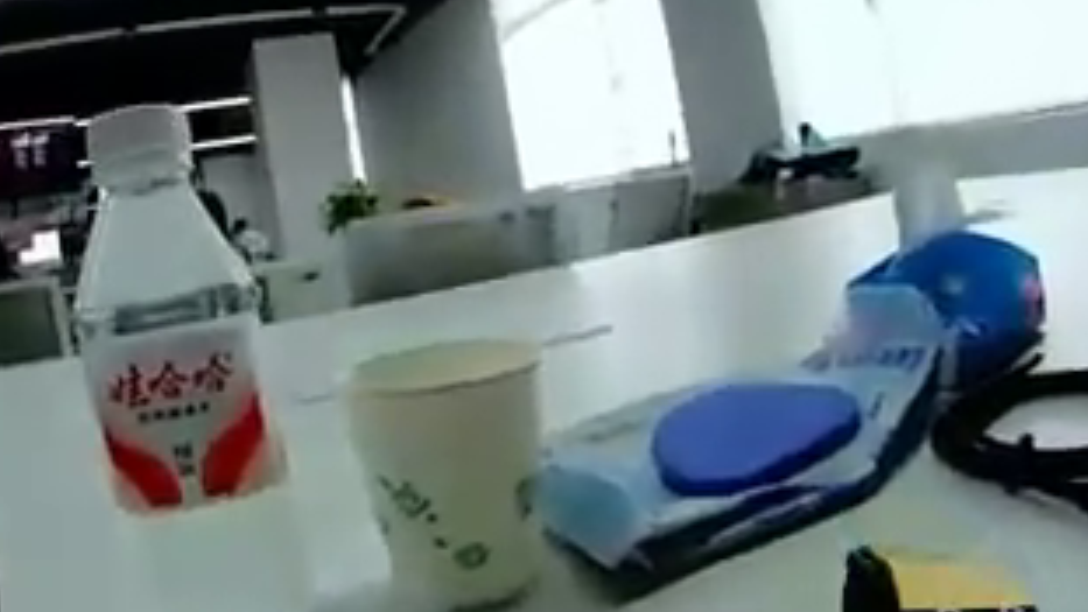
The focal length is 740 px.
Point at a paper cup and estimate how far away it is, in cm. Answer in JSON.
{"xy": [446, 428], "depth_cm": 21.7}
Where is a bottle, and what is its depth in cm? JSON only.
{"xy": [166, 292], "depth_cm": 19.5}
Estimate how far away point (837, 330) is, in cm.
39.9
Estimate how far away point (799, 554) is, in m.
0.216
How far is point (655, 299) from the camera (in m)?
0.789
